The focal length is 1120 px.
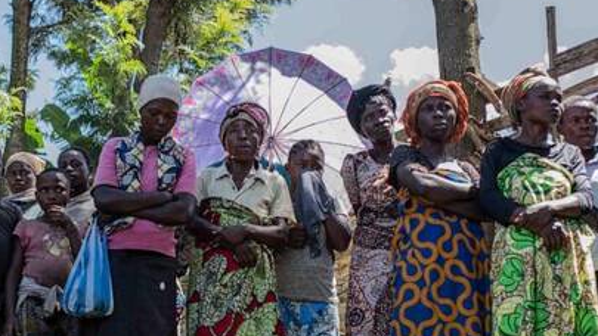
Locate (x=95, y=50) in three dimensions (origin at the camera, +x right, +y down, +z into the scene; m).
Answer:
(-3.78, -2.18, 20.60)

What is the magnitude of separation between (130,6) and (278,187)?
15241mm

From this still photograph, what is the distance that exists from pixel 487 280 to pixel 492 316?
26cm

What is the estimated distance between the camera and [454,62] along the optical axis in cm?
892

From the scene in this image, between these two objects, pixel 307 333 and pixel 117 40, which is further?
pixel 117 40

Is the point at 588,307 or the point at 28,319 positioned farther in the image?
the point at 28,319

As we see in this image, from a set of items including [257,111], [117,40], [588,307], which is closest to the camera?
[588,307]

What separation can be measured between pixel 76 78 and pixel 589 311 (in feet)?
54.3

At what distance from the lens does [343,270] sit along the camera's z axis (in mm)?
8629

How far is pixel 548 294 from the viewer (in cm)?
540

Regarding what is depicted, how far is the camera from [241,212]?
20.3ft

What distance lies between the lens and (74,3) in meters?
22.5

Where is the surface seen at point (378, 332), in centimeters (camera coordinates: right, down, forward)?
(43, 89, 607)

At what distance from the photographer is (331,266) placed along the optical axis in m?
6.44

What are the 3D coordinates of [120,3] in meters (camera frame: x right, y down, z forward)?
(-3.43, -3.16, 21.39)

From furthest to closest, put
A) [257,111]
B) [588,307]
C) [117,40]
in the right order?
[117,40] → [257,111] → [588,307]

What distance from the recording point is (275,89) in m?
7.26

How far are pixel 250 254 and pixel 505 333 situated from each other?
1.45 meters

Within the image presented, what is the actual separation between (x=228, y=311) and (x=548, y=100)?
200 centimetres

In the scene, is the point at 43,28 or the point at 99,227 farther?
the point at 43,28

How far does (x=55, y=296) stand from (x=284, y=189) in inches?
59.8

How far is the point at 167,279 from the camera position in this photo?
601 centimetres

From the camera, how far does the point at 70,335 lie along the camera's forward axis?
6502 mm
